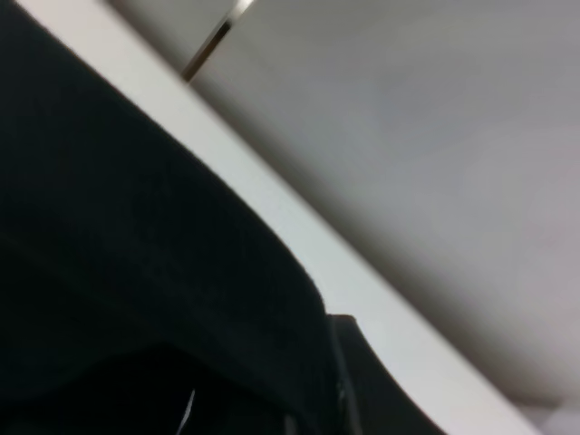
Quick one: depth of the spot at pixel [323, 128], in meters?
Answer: 0.370
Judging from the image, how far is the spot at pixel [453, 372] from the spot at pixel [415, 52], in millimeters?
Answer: 242
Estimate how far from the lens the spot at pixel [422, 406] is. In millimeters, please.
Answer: 393
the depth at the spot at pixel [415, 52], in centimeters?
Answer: 29.3
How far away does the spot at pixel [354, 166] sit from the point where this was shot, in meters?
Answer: 0.384
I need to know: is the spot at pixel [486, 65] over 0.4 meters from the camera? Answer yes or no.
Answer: no
